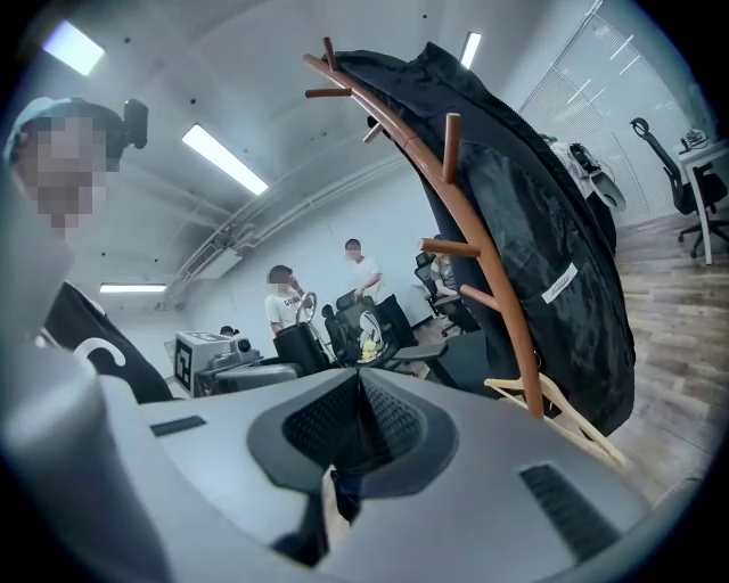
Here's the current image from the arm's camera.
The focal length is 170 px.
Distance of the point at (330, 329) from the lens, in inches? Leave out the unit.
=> 80.8
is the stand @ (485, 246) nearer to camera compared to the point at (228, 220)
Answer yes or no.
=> Yes.
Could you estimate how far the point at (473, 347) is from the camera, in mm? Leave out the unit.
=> 851
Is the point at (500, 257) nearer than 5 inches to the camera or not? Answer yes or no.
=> No.
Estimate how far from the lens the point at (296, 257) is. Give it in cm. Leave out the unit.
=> 316.0
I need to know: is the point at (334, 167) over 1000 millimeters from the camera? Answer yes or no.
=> Yes.
